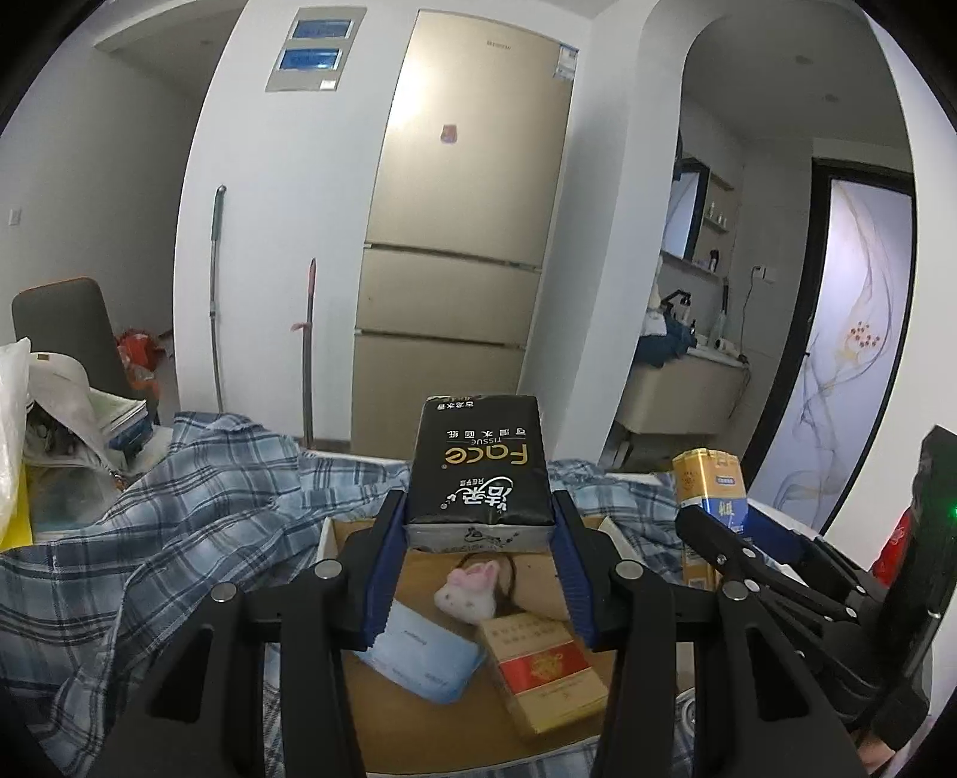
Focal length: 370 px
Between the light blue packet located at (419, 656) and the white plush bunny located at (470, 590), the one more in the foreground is the light blue packet.
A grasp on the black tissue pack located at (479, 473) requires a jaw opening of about 4.4 centimeters.
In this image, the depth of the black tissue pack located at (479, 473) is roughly 11.5 centimeters.
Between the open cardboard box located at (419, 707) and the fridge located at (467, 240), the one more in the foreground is the open cardboard box.
